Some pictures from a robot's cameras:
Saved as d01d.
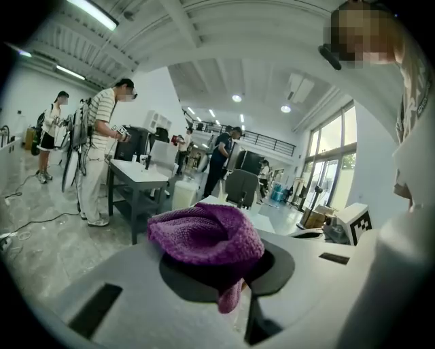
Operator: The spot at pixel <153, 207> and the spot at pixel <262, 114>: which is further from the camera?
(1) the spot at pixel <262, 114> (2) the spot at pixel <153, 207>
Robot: 1
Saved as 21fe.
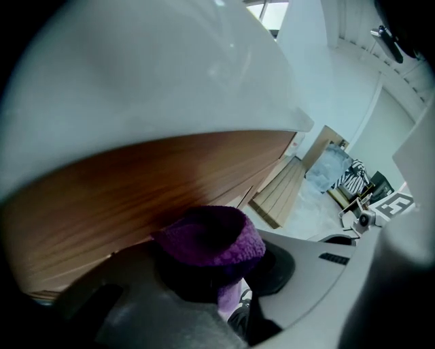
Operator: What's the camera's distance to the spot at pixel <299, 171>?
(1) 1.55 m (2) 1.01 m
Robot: 1
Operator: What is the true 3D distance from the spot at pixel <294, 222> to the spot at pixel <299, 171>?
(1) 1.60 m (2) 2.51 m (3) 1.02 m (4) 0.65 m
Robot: 3
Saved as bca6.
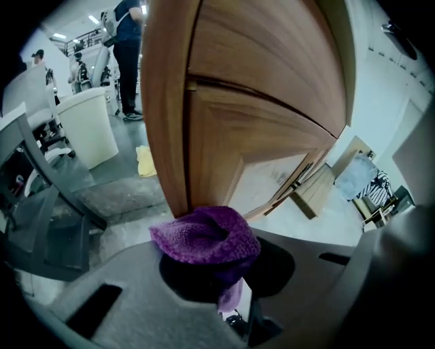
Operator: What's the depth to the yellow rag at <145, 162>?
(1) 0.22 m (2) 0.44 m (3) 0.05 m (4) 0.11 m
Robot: 2
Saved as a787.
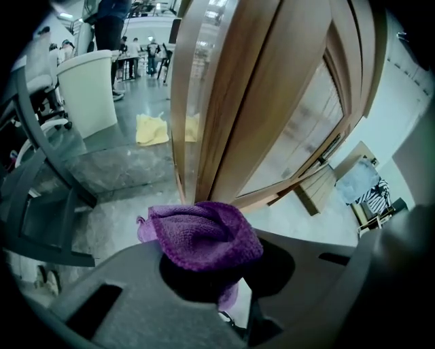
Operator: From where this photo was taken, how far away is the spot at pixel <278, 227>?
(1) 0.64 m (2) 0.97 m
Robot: 1
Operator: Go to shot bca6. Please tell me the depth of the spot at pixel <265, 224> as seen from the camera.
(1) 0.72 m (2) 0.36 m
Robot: 1
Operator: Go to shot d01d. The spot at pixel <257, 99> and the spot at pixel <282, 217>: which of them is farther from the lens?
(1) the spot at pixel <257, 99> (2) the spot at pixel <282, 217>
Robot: 1
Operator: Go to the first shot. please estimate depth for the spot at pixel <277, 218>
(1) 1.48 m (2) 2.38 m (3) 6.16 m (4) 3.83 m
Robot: 2
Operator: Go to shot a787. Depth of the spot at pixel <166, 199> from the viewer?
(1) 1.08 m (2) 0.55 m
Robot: 2
